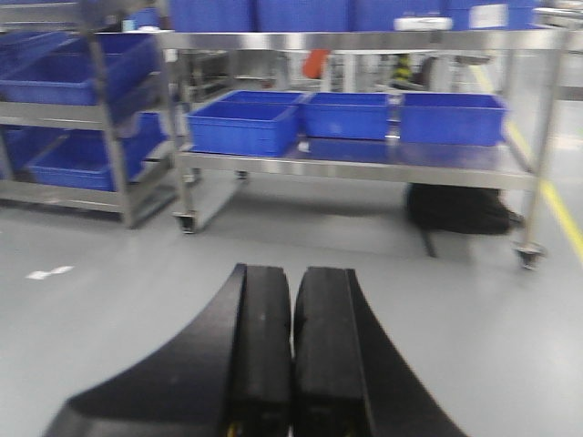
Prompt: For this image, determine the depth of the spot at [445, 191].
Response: 2.15 m.

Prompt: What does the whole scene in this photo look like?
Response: A dark two-fingered gripper points out over a smooth grey floor. Beyond it stand metal shelving racks on wheels holding blue bins, with a dark, soft-looking object beneath one of the shelves. The background is somewhat blurry, and a yellow strip runs along the right side.

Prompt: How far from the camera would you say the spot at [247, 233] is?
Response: 2.04 m.

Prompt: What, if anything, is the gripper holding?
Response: Nothing visible

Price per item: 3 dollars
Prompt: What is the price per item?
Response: The price per item is 3 dollars.

